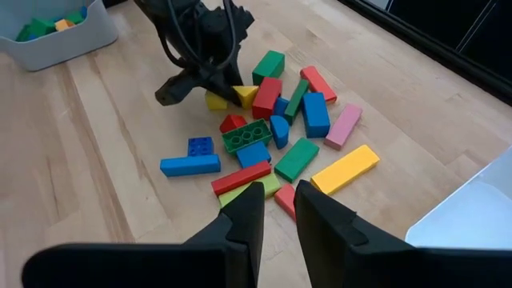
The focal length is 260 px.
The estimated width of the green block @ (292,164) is 3.0 centimetres.
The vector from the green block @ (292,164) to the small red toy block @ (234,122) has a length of 10.4 centimetres.
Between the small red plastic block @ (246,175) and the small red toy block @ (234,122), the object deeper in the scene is the small red toy block.
